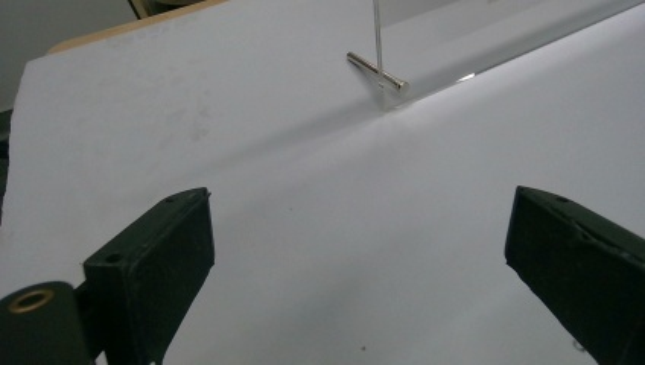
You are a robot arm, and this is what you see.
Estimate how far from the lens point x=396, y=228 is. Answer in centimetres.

16.8

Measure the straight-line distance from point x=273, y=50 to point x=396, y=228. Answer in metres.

0.191

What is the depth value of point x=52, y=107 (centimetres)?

25.5

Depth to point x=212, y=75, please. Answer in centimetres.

26.4

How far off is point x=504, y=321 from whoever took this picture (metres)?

0.137

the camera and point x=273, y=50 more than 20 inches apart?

nope

